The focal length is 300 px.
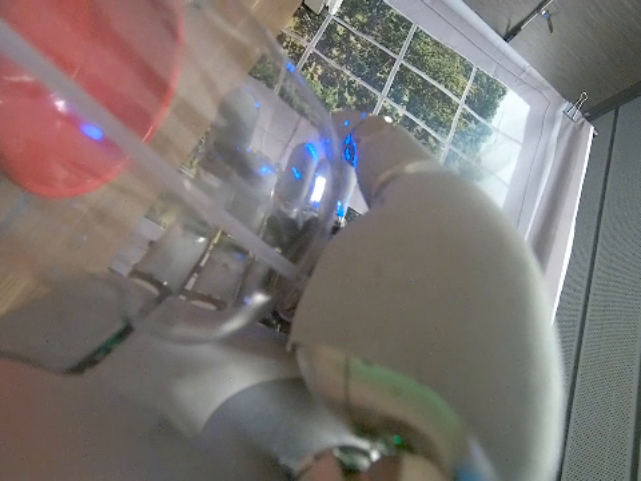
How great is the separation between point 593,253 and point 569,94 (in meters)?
0.950

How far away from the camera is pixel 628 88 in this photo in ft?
5.643

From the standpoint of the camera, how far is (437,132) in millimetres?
766

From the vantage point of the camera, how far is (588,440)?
42.91 inches

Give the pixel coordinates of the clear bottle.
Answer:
(139, 175)

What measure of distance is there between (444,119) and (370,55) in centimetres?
23.4

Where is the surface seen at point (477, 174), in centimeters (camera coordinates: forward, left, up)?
(78.0, -38.9, 15.1)

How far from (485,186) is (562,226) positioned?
23.0cm

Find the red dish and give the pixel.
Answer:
[108,64]

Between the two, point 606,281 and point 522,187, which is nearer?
point 522,187

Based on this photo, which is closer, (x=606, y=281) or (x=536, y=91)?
(x=536, y=91)

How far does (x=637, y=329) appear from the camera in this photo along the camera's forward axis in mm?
1173

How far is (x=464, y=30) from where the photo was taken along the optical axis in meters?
0.859

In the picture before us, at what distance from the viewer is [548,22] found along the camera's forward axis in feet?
5.329

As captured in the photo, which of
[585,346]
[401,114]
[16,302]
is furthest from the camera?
[585,346]

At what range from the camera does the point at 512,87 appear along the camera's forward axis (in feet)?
2.900

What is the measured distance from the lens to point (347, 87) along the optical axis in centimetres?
70.9

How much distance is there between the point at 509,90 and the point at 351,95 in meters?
0.488

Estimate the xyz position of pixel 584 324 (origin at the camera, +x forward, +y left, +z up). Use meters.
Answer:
(1.314, -1.100, -0.326)
